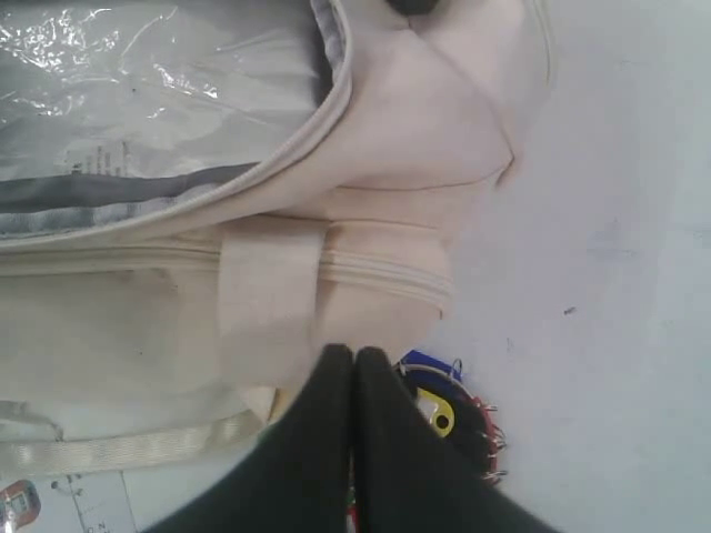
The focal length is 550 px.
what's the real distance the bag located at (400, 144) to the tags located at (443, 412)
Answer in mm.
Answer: 181 mm
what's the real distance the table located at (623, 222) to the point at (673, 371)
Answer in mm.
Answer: 96 mm
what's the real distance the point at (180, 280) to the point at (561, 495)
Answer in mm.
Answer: 240 mm
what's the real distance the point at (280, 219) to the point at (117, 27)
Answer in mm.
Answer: 212 mm
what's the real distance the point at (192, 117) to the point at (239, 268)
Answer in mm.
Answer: 139 mm
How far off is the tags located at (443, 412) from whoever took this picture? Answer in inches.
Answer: 12.2 in
